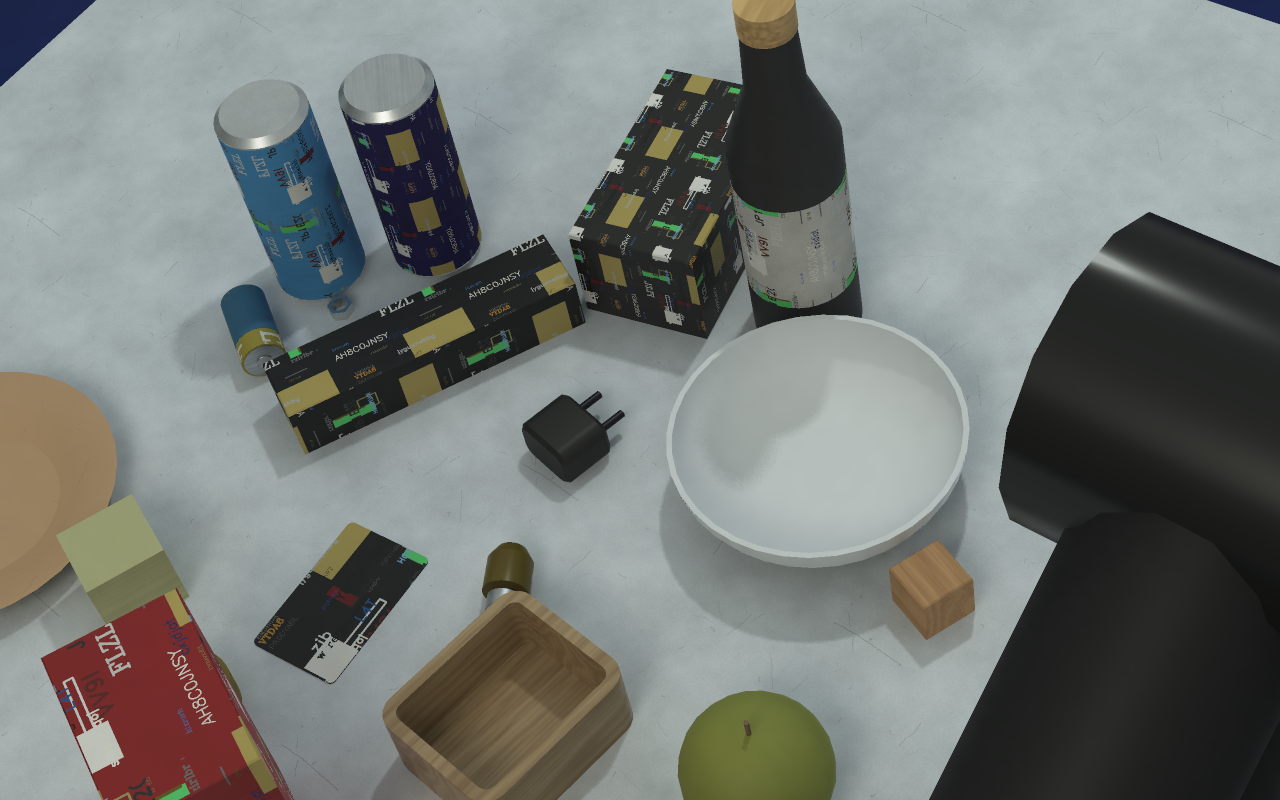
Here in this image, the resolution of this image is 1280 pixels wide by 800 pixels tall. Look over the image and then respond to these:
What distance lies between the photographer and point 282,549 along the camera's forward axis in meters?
1.203

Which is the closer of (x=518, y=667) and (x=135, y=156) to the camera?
(x=518, y=667)

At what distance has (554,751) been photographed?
1059 millimetres

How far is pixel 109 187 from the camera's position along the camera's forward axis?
4.578ft

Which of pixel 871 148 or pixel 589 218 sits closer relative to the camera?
pixel 589 218

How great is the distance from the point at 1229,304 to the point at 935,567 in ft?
1.627

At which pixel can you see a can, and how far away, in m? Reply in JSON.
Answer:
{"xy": [411, 163], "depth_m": 1.230}

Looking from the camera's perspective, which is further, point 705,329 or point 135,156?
point 135,156

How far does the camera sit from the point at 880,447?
117.9 centimetres

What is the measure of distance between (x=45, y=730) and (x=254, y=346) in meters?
0.242

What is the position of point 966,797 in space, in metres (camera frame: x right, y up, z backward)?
(0.090, -0.110, -0.625)

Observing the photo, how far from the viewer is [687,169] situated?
4.071ft

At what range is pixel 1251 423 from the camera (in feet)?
1.960

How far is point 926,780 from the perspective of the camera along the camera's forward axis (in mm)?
1062

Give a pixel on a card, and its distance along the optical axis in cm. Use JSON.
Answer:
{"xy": [341, 602], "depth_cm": 117.5}

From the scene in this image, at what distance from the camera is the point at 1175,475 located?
60.8 cm

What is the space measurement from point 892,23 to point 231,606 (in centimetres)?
53.8

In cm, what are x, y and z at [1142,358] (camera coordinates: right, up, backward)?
(13.7, 1.1, -61.4)

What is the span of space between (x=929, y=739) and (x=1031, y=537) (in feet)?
0.413
